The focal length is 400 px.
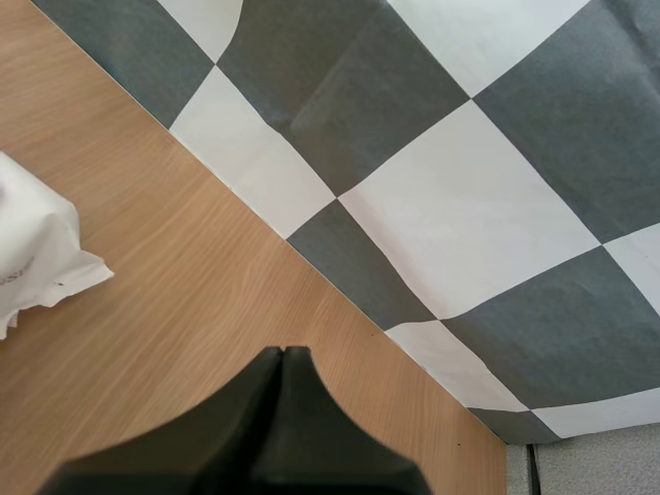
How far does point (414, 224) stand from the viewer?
0.342 meters

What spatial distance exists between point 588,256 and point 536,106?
0.440 feet

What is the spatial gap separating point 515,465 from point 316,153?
460mm

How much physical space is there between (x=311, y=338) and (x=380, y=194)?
0.155 metres

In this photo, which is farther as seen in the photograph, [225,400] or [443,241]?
[443,241]

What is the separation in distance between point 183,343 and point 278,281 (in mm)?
118

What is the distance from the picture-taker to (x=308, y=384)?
9.2 centimetres

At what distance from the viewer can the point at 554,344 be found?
367 millimetres

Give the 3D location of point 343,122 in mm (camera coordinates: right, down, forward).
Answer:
(9, -100, 307)

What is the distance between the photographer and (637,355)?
34.4 cm

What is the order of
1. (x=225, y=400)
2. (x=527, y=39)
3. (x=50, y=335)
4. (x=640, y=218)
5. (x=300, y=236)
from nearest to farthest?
(x=225, y=400), (x=527, y=39), (x=50, y=335), (x=640, y=218), (x=300, y=236)

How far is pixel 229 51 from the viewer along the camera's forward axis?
32.8 centimetres

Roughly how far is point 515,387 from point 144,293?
0.374 m

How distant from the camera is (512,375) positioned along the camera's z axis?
412mm

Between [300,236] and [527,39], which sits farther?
[300,236]

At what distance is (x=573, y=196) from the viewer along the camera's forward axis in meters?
0.280

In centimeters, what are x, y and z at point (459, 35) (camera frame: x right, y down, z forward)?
(7.4, -12.7, 23.2)

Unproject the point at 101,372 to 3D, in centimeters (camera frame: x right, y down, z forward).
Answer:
(-14.9, 7.8, 25.6)

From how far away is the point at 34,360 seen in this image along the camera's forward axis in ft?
0.774

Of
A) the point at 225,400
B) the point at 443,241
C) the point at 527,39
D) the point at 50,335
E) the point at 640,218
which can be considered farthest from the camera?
the point at 443,241

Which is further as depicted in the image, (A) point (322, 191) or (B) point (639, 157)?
(A) point (322, 191)

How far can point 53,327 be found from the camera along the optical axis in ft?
0.819

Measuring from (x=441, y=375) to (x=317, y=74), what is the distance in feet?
1.190
